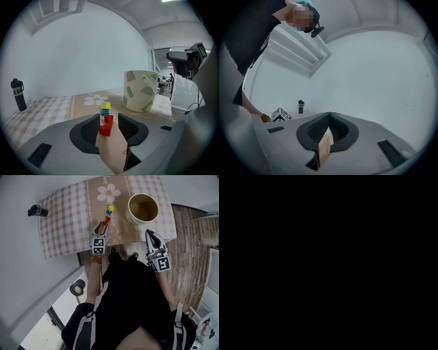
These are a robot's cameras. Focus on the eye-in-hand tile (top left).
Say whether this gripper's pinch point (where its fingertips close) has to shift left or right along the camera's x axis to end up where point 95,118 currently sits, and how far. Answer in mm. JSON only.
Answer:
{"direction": "left", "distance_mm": 35}

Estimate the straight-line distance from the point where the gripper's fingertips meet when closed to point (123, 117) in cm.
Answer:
2.8

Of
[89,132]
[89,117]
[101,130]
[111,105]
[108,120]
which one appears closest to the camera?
[89,132]

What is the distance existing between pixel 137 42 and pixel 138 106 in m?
1.605

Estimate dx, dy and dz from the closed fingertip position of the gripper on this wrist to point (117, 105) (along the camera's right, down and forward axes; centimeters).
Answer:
(3.5, 5.0, 17.1)

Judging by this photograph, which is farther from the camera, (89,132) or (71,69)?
(71,69)

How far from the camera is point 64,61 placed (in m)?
0.357

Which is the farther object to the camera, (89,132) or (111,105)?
(111,105)

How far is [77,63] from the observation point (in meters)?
0.425

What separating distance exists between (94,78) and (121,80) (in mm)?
415

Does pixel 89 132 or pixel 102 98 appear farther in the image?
pixel 102 98

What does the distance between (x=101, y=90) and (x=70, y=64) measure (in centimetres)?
42.2

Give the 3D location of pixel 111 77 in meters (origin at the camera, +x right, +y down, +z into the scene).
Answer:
(0.024, -0.134, 0.670)

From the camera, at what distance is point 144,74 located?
17.3 centimetres

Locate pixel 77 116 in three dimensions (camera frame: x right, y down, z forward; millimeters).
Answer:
(-138, 124, 181)

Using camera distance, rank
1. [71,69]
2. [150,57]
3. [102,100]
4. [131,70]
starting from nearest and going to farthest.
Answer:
[131,70] < [102,100] < [71,69] < [150,57]

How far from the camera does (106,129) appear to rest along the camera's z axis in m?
0.118

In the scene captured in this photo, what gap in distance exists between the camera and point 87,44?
435 mm

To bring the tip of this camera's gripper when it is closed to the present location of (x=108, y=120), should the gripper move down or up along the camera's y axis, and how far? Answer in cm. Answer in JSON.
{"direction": "down", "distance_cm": 5.7}

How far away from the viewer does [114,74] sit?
68.9 centimetres

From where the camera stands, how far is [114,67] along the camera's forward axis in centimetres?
66.9

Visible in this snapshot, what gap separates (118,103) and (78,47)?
62.6cm

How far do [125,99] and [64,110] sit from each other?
33.0 centimetres

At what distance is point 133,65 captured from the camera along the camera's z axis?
3.091 ft

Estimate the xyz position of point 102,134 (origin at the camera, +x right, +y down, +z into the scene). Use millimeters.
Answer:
(-22, 140, 119)

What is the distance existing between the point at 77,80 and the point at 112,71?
0.437 meters

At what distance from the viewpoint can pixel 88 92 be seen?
52.0 centimetres
